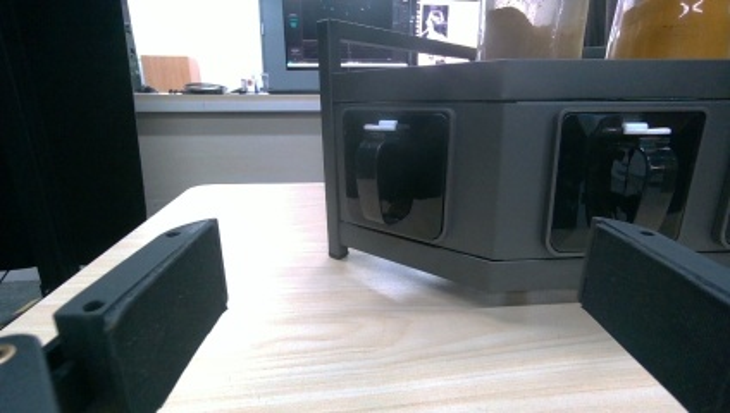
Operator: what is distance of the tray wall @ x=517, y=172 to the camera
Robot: Maybe 0.223 metres.
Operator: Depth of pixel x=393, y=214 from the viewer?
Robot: Pixel x=393, y=214 sits about 0.268 metres away.
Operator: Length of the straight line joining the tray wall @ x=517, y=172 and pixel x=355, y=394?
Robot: Around 0.152 metres, point to point.
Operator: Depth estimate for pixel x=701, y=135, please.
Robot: Somewhere near 0.223 metres.
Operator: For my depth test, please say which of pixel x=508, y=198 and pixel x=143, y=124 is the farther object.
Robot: That would be pixel x=143, y=124.
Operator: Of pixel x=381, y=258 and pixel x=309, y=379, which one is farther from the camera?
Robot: Pixel x=381, y=258 is the more distant one.
